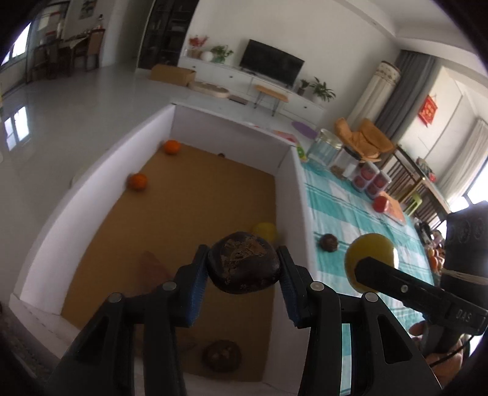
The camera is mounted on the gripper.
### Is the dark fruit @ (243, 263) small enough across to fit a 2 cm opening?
no

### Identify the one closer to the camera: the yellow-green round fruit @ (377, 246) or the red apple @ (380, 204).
The yellow-green round fruit, it seems.

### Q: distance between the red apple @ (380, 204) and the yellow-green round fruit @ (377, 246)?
They're about 62.8 cm apart.

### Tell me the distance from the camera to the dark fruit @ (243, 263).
Roughly 9.3 cm.

